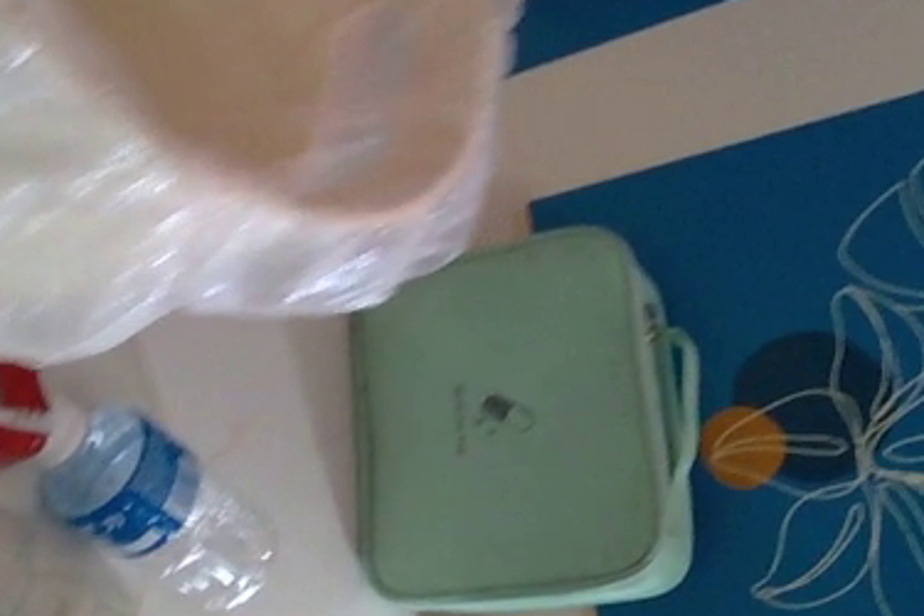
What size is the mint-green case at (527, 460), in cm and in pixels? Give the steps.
Actual span ≈ 25.7 cm
Edges: (520, 241), (533, 606)
Span in the image = √((533 - 520)² + (606 - 241)²) = 365 px
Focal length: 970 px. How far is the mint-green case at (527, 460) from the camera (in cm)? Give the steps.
Distance from the camera = focal length × actual span / span in the image = 970 × 25.7 / 365 = 68.3 cm
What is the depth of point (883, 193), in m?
0.683
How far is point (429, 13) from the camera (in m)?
0.285
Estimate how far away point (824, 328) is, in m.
0.699
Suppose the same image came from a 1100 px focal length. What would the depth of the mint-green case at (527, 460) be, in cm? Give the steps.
Distance from the camera = focal length × actual span / span in the image = 1100 × 25.7 / 365 = 77.5 cm
